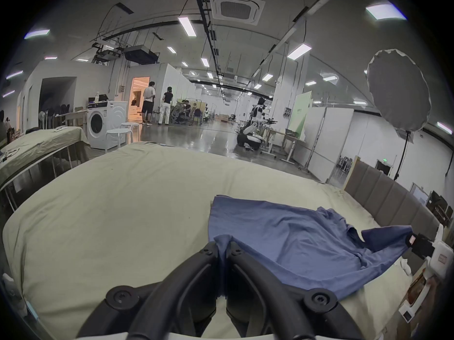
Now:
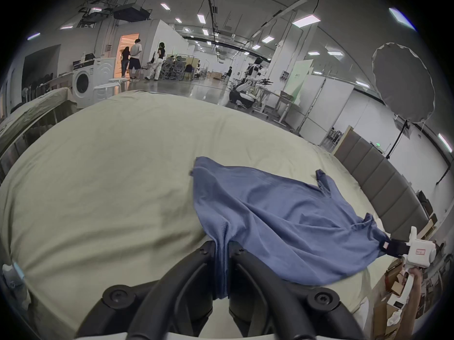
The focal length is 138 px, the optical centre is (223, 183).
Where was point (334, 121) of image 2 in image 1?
[340, 150]
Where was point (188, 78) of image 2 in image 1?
[197, 122]
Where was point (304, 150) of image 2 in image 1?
[315, 195]
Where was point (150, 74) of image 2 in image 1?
[161, 118]
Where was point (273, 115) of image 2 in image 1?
[281, 153]
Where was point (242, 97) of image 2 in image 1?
[250, 139]
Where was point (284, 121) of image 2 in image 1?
[292, 158]
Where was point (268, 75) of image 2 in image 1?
[271, 113]
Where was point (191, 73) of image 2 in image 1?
[200, 117]
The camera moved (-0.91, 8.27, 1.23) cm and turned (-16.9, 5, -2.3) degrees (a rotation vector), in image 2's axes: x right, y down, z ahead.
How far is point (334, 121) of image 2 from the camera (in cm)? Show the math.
Match in image 1: (340, 150)
Lens distortion: too large to triangulate
Estimated depth ≈ 197.9 cm
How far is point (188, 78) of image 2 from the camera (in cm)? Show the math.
Match in image 1: (197, 122)
Lens distortion: too large to triangulate
Estimated depth ≈ 532.4 cm
